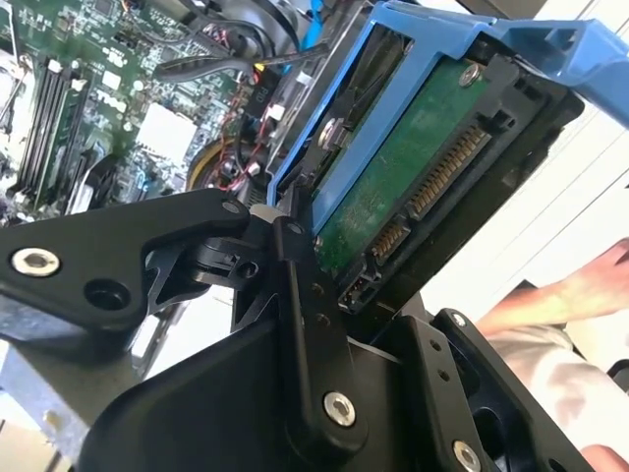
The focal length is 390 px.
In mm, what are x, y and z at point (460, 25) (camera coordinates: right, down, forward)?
(40, -56, 104)

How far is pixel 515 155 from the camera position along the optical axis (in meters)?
0.086

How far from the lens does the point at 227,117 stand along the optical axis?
1.199 ft

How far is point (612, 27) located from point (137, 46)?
411 mm

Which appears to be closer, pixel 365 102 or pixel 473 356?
pixel 473 356

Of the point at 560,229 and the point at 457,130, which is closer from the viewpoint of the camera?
the point at 457,130

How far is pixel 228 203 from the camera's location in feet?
0.357

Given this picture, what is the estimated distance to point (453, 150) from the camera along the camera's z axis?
93mm

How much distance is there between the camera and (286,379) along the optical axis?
0.071 metres

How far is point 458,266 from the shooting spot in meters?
0.466

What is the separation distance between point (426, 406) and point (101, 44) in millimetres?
384

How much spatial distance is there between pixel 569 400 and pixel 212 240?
770 mm

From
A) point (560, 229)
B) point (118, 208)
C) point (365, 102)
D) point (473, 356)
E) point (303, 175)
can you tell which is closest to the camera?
point (118, 208)

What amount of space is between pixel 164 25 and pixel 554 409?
78.2 cm

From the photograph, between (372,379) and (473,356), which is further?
(473,356)

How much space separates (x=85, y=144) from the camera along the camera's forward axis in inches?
14.85

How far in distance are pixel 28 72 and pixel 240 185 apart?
0.692 ft

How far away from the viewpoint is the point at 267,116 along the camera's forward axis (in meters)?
0.310

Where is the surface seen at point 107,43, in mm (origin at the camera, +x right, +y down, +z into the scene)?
(-178, -165, 334)

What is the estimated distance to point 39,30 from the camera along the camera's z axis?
1.078 feet

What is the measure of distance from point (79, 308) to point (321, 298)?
0.049m

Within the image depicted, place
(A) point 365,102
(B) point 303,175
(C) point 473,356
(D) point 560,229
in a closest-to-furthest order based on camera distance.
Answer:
(C) point 473,356 → (A) point 365,102 → (B) point 303,175 → (D) point 560,229

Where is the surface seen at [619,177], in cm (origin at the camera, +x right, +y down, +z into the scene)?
(32.3, -6.0, 40.6)
